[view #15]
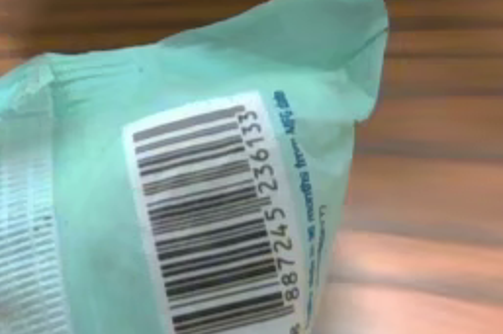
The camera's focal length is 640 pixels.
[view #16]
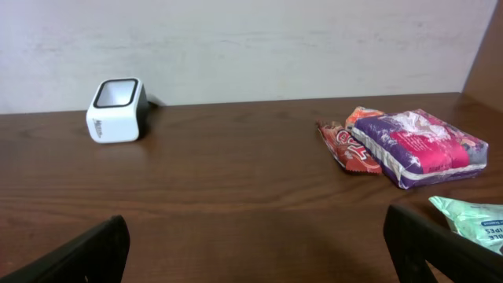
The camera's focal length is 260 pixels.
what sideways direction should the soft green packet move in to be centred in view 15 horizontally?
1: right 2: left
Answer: 1
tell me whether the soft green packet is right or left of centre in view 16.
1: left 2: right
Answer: 2
